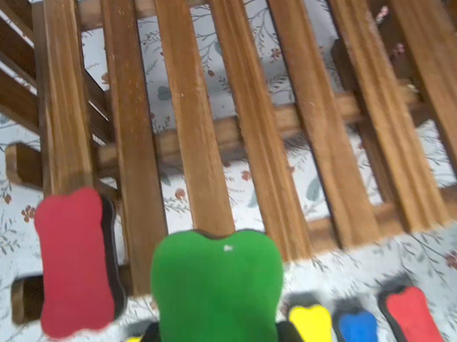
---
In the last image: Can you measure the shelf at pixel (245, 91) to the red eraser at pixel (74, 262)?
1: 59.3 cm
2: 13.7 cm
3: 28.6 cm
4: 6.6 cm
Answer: 2
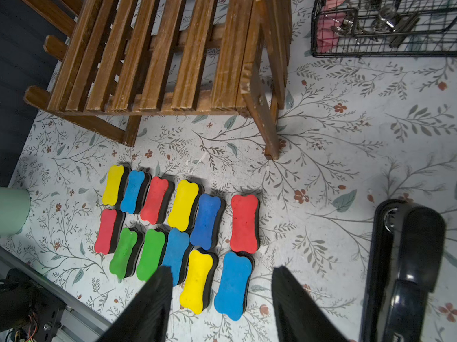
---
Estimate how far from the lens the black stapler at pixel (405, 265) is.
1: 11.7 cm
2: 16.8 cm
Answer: 2
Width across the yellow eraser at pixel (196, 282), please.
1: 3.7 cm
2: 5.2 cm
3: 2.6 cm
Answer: 1
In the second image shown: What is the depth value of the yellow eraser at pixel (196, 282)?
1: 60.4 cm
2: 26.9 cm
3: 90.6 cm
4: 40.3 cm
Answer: 2
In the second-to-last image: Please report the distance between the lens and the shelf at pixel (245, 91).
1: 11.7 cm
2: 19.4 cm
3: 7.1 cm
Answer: 2
